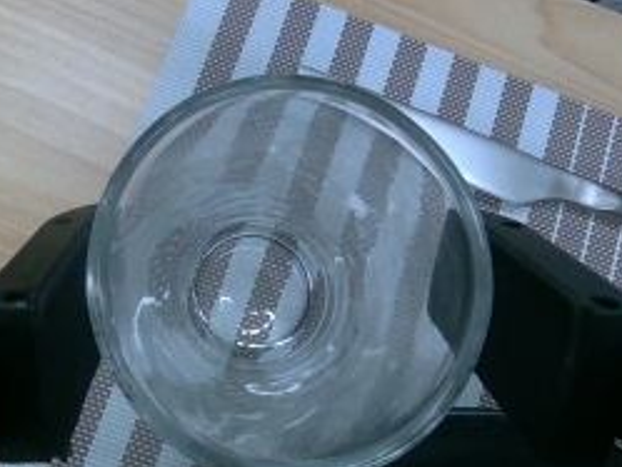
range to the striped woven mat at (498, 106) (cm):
23
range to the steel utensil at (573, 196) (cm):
22
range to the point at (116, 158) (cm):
19
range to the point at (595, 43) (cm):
24
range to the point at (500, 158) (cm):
22
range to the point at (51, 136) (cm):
18
